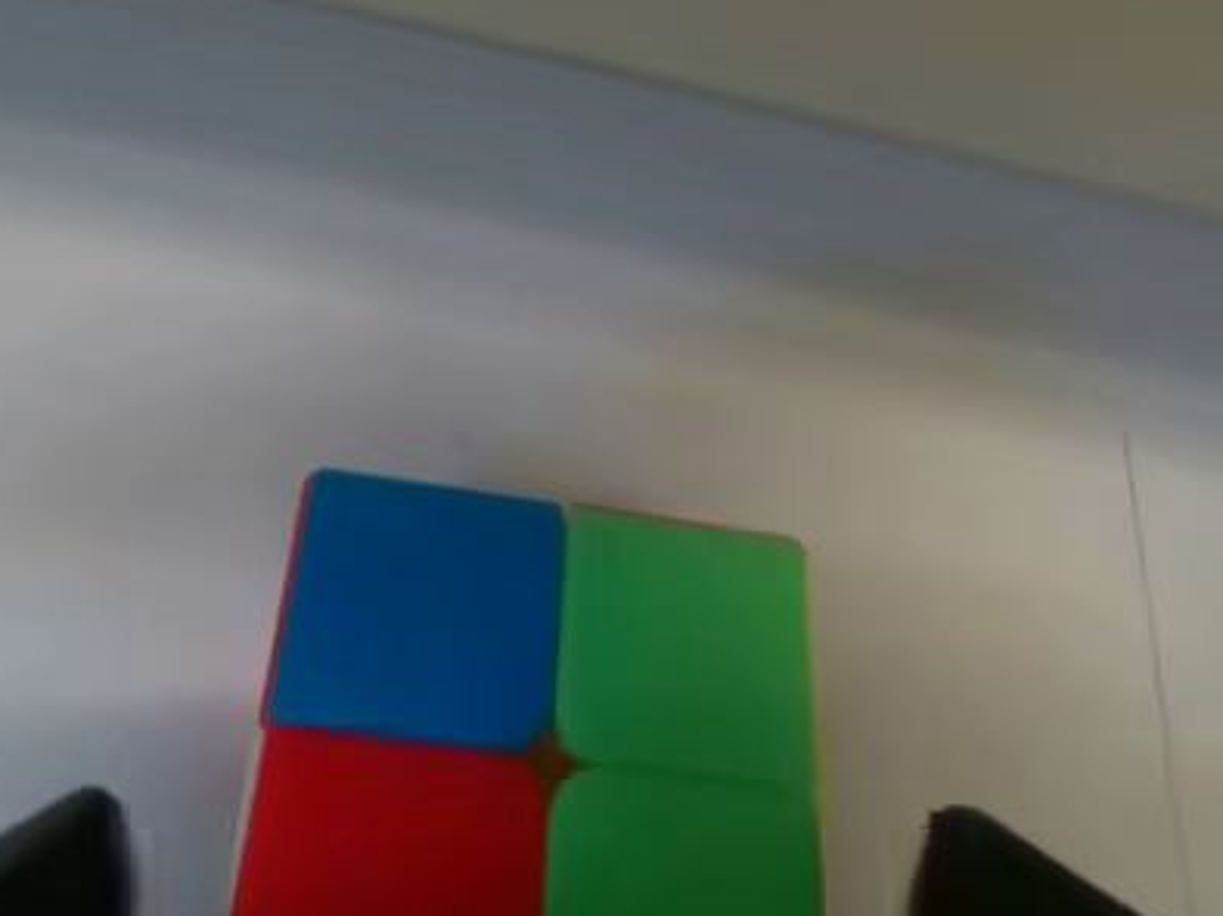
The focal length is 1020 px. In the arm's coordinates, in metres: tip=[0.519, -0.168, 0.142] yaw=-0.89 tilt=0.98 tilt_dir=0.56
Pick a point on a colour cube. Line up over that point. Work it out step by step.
Colour cube: pixel (544, 774)
Going straight down, the gripper lands at: (525, 815)
Error right in the picture ~ 0.000 m
Error up in the picture ~ 0.001 m
Picture right, in the arm's axes = (cos(yaw), sin(yaw)) = (cos(-0.89), sin(-0.89)) = (0.629, -0.777)
Picture up, in the arm's axes = (-sin(yaw), cos(yaw)) = (0.777, 0.629)
Move = error right * picture right + error up * picture up = 0.000 * (0.629, -0.777) + 0.001 * (0.777, 0.629) = (0.001, 0.001) m
Goal = tip + move = (0.519, -0.168) + (0.001, 0.001) = (0.520, -0.167) m
Length of the move = sqrt(0.001**2 + 0.001**2) = 0.001 m
Already lined up (within 0.02 m)? 0.001 < 0.02, so yes
